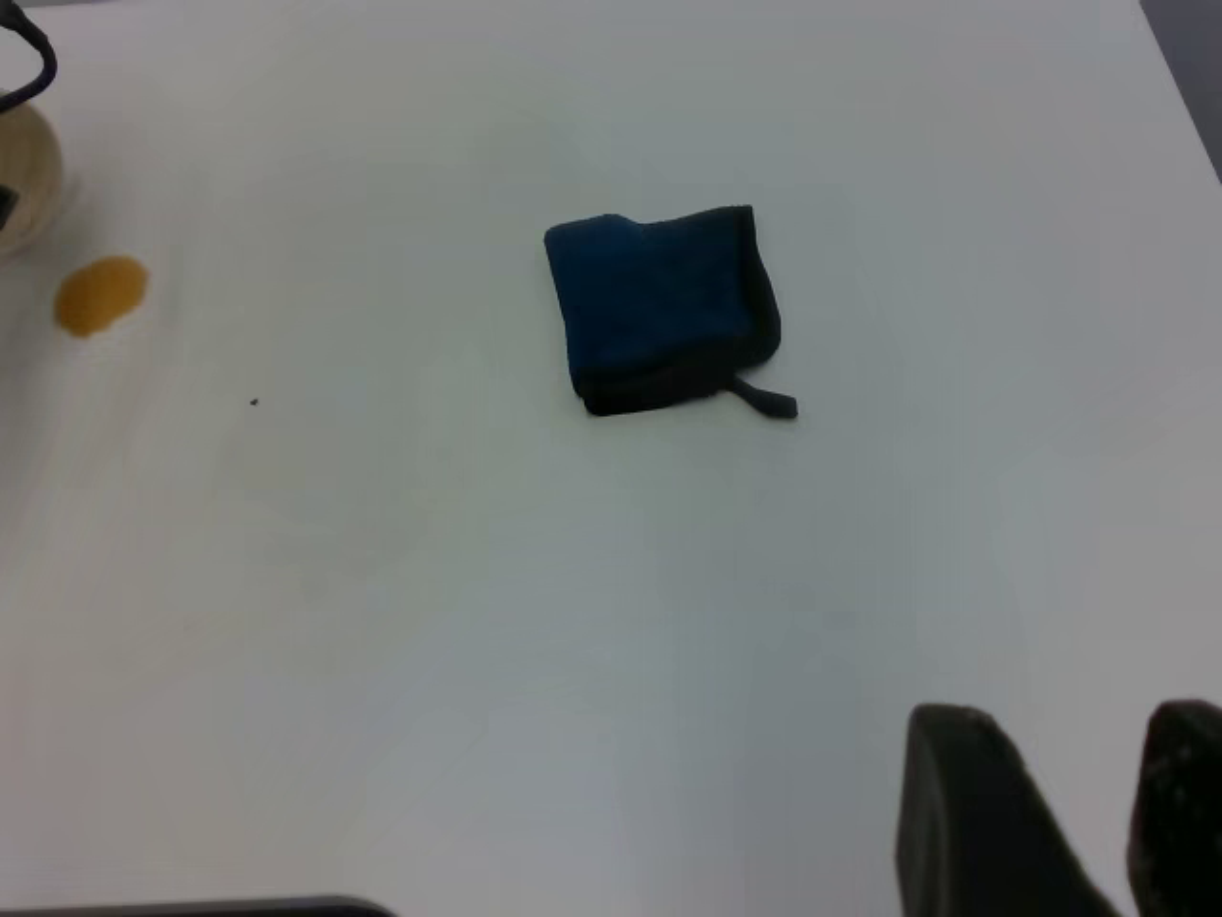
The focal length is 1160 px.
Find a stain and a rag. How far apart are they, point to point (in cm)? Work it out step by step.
Stain: at (100, 293), depth ~ 62.6 cm
Rag: at (659, 308), depth ~ 58.5 cm
Offset in the image plane ~ 29.7 cm
Depth offset = 62.6 - 58.5 = 4.1 cm
Straight-line distance = sqrt(offset in the image plane**2 + depth offset**2) = sqrt(29.7**2 + 4.1**2) = 30.0 cm
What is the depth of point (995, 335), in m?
0.58
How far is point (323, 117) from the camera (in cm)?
68.7
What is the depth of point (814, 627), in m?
0.50
